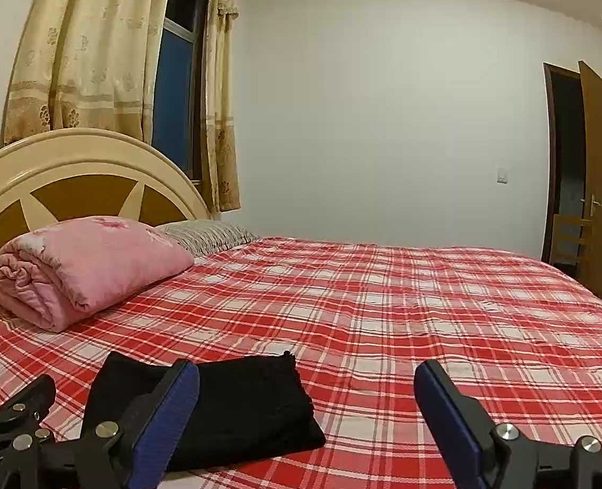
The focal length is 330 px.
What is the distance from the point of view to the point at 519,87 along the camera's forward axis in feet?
6.450

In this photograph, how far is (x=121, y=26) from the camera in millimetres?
1119

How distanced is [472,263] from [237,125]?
6.166ft

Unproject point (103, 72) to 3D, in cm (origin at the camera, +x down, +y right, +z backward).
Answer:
(-78.5, -86.4, -110.5)

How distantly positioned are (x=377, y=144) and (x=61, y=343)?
88.28 inches

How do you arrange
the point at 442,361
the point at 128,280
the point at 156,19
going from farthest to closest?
the point at 156,19 > the point at 128,280 > the point at 442,361

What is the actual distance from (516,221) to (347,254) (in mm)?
1710

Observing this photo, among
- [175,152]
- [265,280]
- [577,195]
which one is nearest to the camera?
[265,280]

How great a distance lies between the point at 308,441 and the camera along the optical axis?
0.335 metres

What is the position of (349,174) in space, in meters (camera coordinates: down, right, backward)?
(-0.509, 0.351, -2.320)

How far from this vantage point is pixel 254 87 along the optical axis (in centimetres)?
233.7

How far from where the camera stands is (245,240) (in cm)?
157.0

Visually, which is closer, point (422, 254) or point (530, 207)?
point (422, 254)

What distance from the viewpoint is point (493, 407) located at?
37.5 cm

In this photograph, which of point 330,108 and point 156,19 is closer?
point 156,19

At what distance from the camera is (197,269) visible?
3.572 ft

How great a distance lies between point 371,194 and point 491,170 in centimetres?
98.7

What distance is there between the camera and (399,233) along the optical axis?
2.324 m

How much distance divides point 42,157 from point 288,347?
1069 mm

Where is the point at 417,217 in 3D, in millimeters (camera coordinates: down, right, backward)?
(-207, 850, -2291)

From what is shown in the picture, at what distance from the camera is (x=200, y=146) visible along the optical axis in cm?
196.5

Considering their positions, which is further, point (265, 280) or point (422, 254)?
point (422, 254)

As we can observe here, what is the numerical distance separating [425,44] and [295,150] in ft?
4.482
